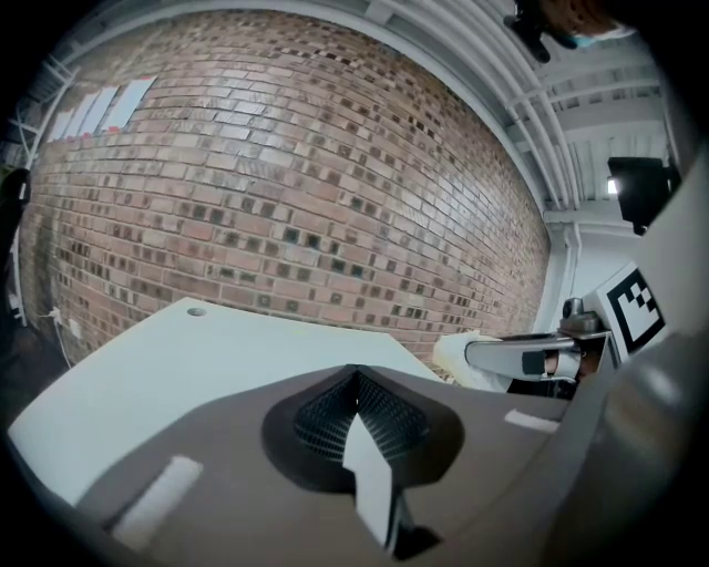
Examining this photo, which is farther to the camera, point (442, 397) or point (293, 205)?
point (293, 205)

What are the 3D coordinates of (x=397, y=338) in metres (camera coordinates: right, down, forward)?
(0.206, 0.264, 0.761)

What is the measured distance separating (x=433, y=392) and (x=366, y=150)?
0.747m

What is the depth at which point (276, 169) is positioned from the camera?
462 millimetres

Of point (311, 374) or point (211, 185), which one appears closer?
point (311, 374)

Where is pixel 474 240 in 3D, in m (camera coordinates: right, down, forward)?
(0.717, -0.252, 0.851)

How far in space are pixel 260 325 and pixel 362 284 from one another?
0.387 m

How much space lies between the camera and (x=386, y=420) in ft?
0.240

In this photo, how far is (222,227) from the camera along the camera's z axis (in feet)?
1.442

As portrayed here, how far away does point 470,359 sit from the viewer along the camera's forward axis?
139mm

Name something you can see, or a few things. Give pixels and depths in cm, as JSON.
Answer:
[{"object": "tissue", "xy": [460, 357], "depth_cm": 14.6}, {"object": "brick wall", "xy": [299, 189], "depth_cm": 50.2}]

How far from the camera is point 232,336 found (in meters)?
0.348

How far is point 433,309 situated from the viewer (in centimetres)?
81.2

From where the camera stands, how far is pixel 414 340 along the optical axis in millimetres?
807

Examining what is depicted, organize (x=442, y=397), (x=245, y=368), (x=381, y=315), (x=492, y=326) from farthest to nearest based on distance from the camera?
1. (x=492, y=326)
2. (x=381, y=315)
3. (x=245, y=368)
4. (x=442, y=397)

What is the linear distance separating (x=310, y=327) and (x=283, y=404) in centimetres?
52.2

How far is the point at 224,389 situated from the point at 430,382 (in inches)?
11.93

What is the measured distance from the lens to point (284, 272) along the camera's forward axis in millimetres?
539
